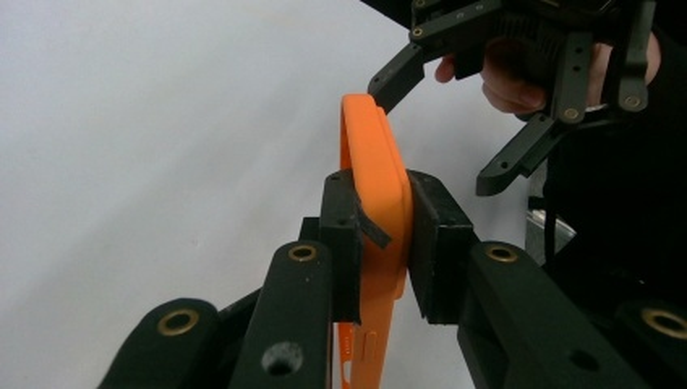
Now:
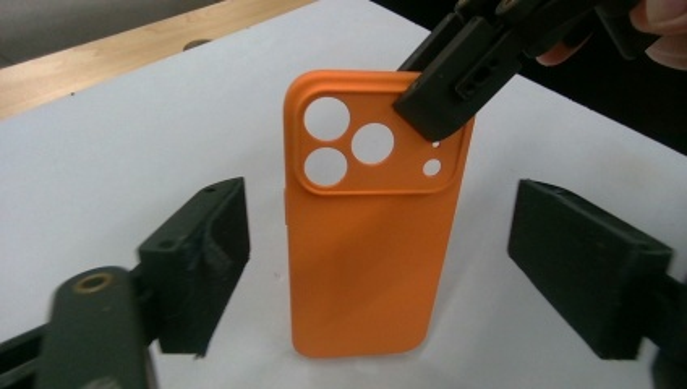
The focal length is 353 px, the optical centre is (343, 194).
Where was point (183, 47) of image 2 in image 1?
out of view
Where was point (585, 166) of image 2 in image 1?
[460, 115]
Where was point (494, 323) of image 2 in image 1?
hidden
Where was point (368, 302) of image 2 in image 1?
hidden
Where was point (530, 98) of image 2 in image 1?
hidden
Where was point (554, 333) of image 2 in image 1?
hidden
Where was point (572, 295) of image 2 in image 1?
on the gripper
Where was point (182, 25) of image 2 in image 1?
out of view
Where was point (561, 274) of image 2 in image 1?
on the gripper
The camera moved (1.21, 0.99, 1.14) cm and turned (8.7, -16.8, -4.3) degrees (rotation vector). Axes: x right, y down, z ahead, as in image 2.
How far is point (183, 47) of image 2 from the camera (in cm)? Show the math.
Same point in image 1: out of view, so can't triangulate
Estimated depth ≈ 40.8 cm
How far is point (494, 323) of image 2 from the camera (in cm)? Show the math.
Same point in image 1: hidden, so can't triangulate
Estimated depth ≈ 23.5 cm
